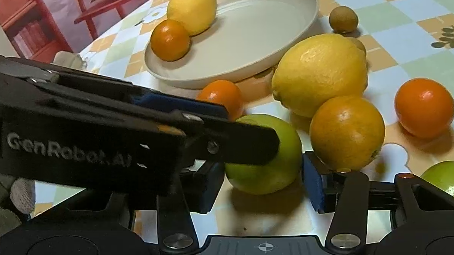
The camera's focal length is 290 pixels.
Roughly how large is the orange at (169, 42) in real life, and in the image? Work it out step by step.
Physical size ≈ 4.6 cm
Edge pixels: (165, 61), (176, 20)
Size in pixels = √((176 - 165)² + (61 - 20)²) = 42 px
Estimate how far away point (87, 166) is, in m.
0.061
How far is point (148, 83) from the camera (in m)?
0.293
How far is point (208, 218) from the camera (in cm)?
16.2
